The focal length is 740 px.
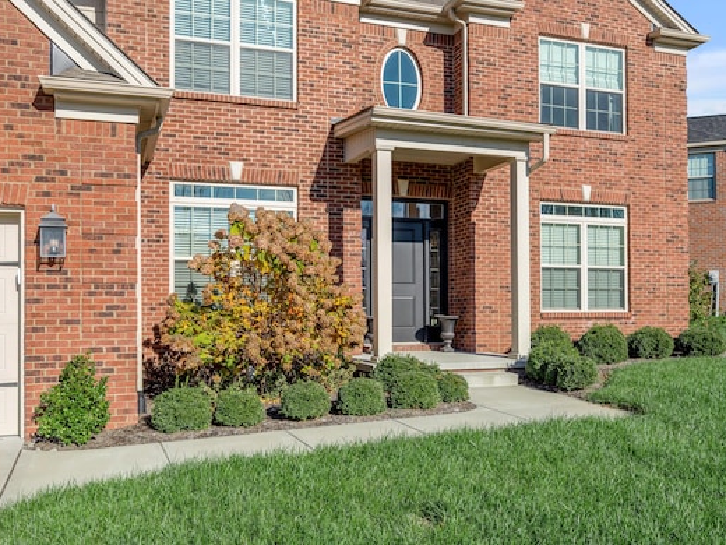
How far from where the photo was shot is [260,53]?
1129 cm

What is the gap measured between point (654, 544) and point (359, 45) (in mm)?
9522

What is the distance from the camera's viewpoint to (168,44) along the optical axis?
10714 millimetres

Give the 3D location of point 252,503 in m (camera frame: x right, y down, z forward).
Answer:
(-0.73, 1.52, 4.86)

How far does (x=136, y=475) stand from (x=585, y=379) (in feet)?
20.1

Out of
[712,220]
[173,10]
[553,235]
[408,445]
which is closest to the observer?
[408,445]

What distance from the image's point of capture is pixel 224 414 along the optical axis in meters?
7.73

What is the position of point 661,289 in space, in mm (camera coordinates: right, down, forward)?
(5641, 330, 13754)

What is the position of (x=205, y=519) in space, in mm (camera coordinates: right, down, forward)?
(-974, 1530, 4604)

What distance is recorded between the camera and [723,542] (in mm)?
4127

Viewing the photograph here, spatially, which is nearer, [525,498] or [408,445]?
[525,498]

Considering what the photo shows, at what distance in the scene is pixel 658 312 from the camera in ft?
45.0

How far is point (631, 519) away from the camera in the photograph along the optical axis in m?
4.49

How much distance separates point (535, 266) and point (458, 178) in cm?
206

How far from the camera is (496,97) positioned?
12.4 meters

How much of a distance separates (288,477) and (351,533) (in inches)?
49.4

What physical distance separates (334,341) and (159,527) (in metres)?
4.89

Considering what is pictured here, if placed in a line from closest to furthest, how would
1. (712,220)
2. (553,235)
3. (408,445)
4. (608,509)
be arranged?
(608,509) → (408,445) → (553,235) → (712,220)

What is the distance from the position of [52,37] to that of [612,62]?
1000cm

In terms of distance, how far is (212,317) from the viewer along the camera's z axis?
884cm

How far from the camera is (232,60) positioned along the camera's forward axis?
36.5 ft

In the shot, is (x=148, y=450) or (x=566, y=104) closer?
(x=148, y=450)

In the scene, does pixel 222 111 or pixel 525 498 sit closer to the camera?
pixel 525 498
